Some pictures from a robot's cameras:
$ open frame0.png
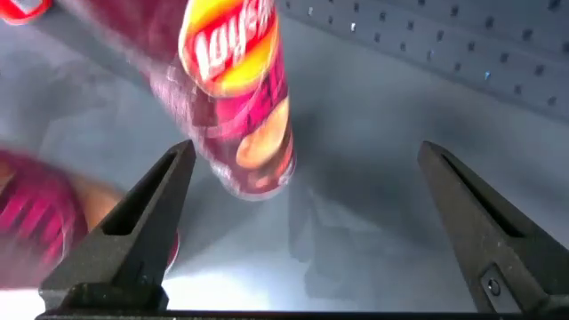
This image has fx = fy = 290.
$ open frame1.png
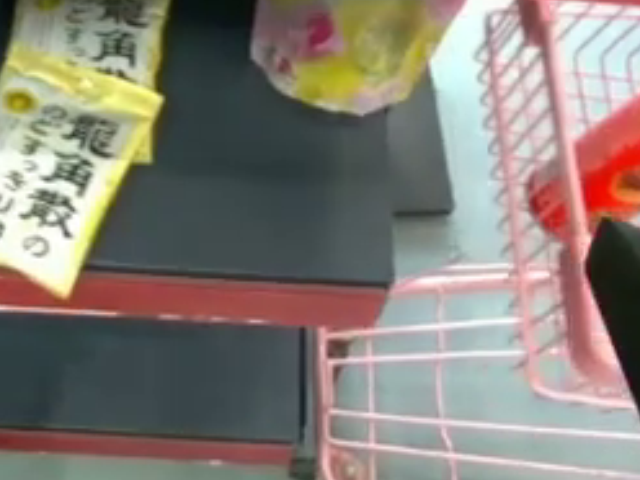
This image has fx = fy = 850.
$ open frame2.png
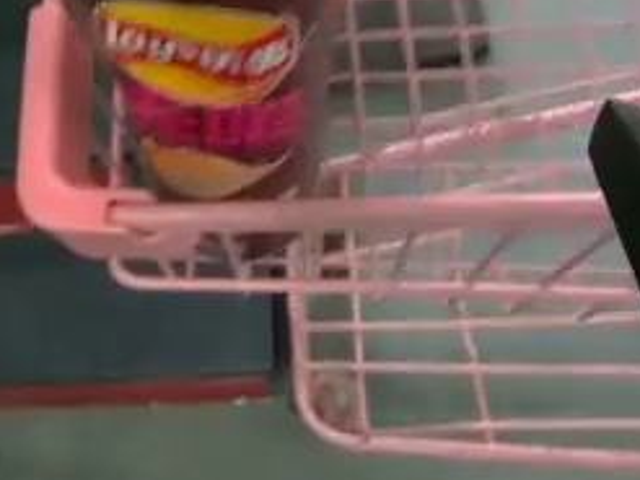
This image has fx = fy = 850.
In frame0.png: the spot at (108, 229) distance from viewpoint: 7.6 cm.
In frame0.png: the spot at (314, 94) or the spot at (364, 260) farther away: The spot at (314, 94).
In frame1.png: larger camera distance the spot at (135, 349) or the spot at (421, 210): The spot at (421, 210).
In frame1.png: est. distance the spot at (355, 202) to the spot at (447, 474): 56.3 cm.
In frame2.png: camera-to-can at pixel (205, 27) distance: 17.7 cm.
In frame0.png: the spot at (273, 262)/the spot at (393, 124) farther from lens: The spot at (393, 124).
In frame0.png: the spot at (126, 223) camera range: 8.1 cm.
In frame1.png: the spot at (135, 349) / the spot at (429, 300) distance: 44.5 cm.
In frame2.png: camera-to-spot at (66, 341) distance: 88.1 cm.
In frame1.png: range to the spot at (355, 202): 72.7 cm.
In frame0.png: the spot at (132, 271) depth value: 7.1 cm.
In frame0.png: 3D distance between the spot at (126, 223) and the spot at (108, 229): 0.5 cm.
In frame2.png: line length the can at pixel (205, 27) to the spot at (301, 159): 8.7 cm.
